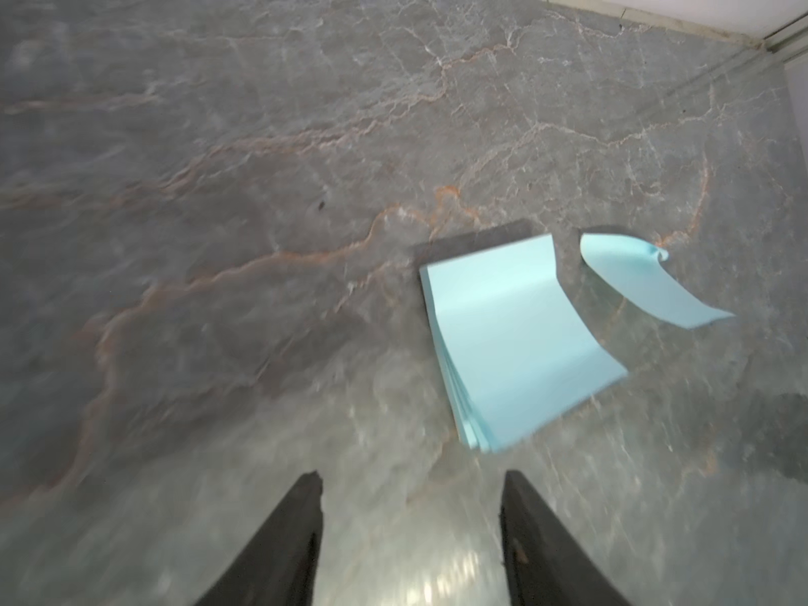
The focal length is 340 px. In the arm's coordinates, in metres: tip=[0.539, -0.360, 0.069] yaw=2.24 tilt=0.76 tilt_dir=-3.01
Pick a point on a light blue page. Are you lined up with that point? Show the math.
Light blue page: pixel (624, 259)
Where the gripper would land if lowered vertically: (357, 453)
Error right in the picture ≈ 0.156 m
Error up in the picture ≈ 0.089 m
Picture right, in the arm's axes = (cos(yaw), sin(yaw)) = (cos(2.24), sin(2.24)) = (-0.620, 0.784)
Picture up, in the arm's axes = (-sin(yaw), cos(yaw)) = (-0.784, -0.620)
Move = error right · picture right + error up · picture up = 0.156 · (-0.620, 0.784) + 0.089 · (-0.784, -0.620) = (-0.166, 0.067) m
Goal = tip + move = (0.539, -0.360) + (-0.166, 0.067) = (0.373, -0.293) m
Distance to move = √((-0.166)² + 0.067²) = 0.179 m
Lined up (within 0.02 m)? 0.179 ≥ 0.02, so no
